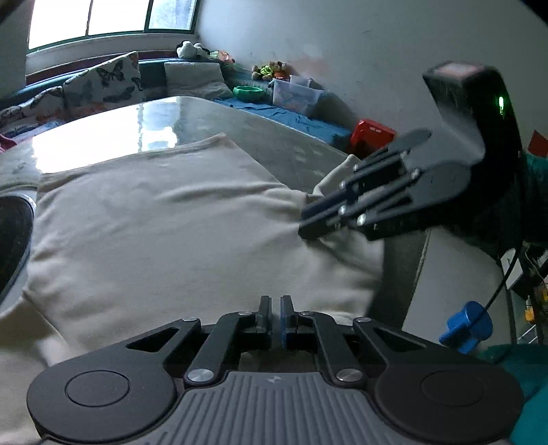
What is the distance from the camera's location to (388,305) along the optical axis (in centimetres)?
19.4

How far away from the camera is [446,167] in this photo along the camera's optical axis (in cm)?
14.7

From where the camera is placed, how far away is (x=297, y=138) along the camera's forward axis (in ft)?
1.514

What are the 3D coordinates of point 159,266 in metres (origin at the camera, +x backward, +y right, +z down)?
(-0.168, -0.084, 0.017)

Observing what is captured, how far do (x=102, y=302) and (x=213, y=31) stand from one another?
3.210 meters

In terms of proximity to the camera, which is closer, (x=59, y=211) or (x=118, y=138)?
(x=59, y=211)

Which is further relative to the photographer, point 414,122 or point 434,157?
point 414,122

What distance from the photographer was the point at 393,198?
170 millimetres

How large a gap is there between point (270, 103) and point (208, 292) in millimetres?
2194

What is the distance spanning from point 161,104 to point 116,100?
132.9cm

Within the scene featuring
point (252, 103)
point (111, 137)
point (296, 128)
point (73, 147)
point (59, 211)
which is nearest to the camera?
point (59, 211)

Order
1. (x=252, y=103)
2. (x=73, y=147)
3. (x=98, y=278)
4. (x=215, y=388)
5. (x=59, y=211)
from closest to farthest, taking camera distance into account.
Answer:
(x=215, y=388) < (x=98, y=278) < (x=59, y=211) < (x=73, y=147) < (x=252, y=103)

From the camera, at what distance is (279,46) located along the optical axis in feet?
6.126

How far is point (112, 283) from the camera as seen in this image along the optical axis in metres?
0.146

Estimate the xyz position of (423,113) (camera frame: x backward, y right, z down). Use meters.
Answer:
(-1.532, 1.133, -1.002)

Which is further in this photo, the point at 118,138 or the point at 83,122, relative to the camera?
the point at 83,122

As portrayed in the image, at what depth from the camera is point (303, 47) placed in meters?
1.764

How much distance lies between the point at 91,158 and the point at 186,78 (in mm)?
1976

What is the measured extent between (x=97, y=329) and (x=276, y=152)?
0.347 metres

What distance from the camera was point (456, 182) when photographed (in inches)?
5.23

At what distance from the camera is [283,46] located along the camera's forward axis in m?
1.845

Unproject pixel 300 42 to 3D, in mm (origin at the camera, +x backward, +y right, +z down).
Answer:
(-1750, 210, -1796)

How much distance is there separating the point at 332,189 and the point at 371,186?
0.343ft
